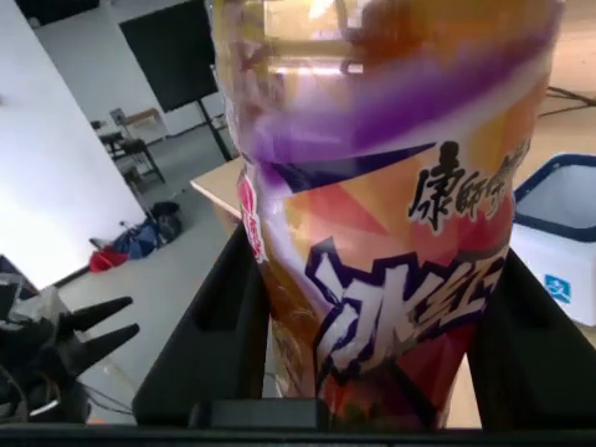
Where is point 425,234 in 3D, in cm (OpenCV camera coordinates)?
(2.2, 0.2, 6.9)

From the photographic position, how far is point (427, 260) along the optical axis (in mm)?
72

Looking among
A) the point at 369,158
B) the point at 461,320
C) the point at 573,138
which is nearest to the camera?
the point at 369,158

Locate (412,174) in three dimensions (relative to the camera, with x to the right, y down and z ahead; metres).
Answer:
(0.019, -0.008, 0.064)

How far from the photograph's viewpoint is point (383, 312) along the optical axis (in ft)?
0.253

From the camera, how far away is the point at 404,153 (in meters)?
0.062

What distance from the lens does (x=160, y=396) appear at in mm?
68

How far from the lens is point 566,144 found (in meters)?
0.483

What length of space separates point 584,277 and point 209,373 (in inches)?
9.87

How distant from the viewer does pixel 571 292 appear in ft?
0.806

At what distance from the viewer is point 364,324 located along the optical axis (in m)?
0.079

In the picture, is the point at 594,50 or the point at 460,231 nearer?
the point at 460,231

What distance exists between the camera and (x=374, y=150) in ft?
0.202

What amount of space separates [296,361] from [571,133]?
1.852ft

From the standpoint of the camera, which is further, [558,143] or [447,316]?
[558,143]

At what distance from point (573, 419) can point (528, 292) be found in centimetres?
3.0

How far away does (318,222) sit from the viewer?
7.1 centimetres

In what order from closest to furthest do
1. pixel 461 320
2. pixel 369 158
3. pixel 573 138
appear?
pixel 369 158, pixel 461 320, pixel 573 138

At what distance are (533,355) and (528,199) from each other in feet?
0.889

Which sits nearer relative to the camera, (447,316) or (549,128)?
(447,316)

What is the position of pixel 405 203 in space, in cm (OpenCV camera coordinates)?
(1.8, -0.3, 6.6)
